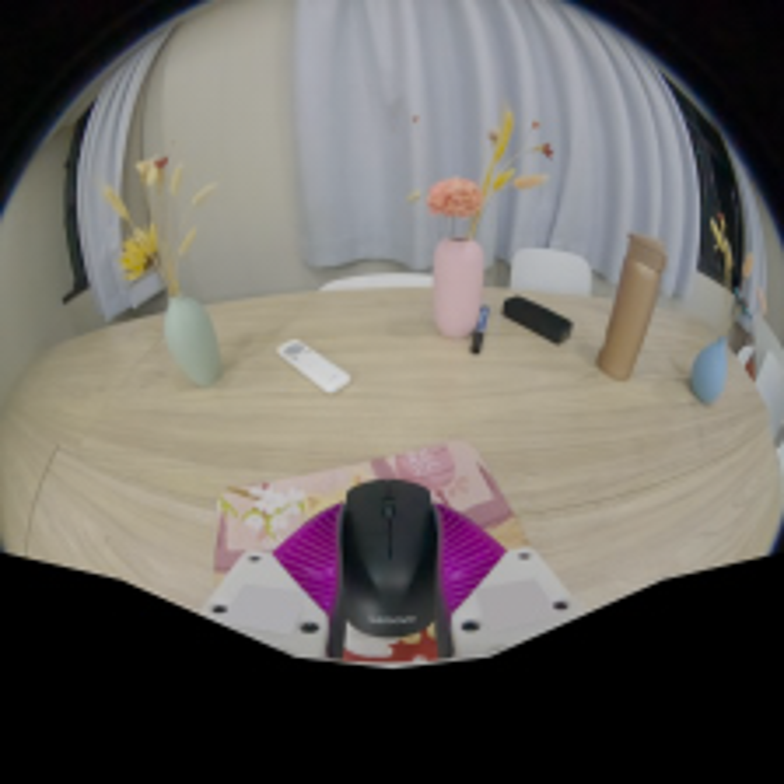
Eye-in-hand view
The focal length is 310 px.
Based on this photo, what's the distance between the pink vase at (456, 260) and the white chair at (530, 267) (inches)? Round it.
27 inches
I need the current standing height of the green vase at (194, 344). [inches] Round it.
5 inches
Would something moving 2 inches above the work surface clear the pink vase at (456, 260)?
No
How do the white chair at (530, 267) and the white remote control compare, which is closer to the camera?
The white remote control
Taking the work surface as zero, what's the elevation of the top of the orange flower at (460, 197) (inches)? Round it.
9 inches
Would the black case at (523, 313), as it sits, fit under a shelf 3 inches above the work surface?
Yes
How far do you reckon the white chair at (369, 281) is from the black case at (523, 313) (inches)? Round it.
14 inches
